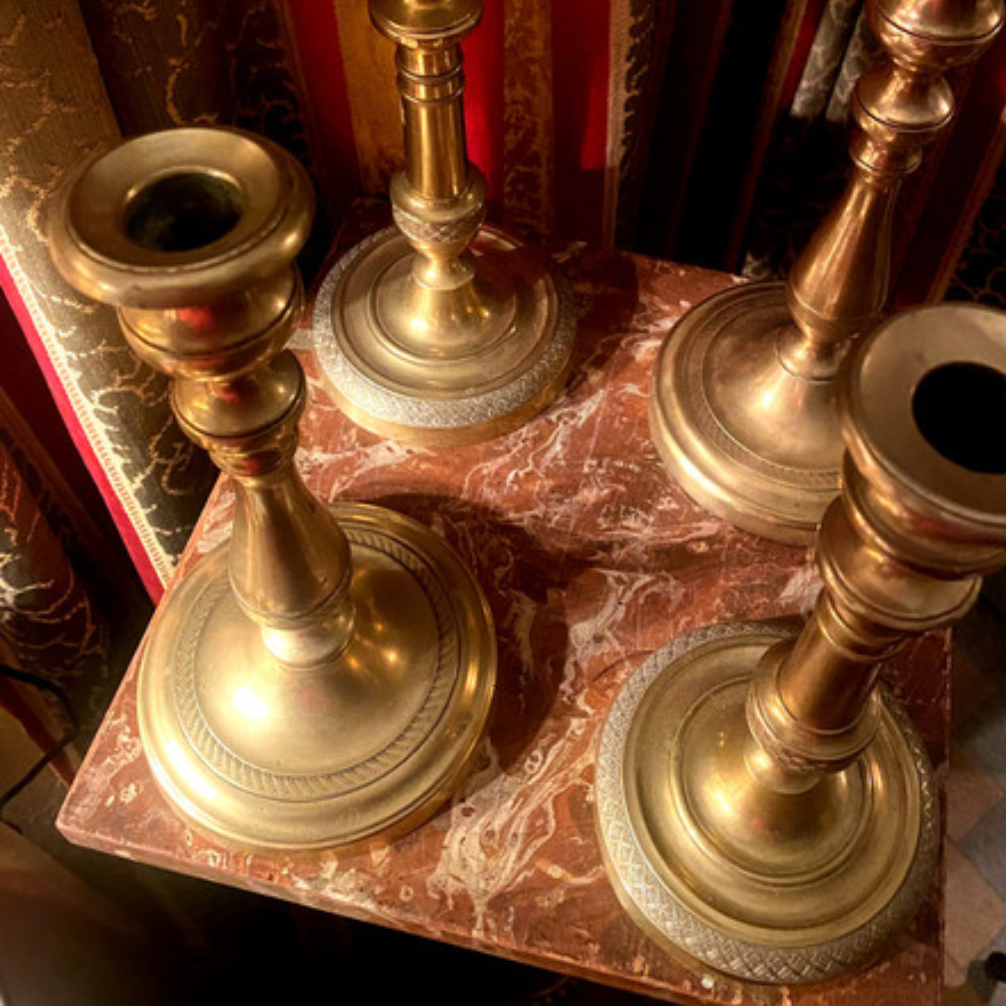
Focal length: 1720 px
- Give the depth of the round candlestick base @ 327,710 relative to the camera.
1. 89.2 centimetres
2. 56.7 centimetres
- 2
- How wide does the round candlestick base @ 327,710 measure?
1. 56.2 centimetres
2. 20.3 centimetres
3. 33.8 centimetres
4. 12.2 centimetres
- 4
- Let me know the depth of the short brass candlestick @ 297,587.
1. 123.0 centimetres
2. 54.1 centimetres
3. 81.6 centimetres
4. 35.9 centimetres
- 2
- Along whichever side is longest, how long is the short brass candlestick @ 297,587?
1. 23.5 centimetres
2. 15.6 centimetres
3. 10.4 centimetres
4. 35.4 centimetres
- 1
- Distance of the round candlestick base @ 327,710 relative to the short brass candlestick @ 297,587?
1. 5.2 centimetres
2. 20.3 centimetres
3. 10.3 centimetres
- 1
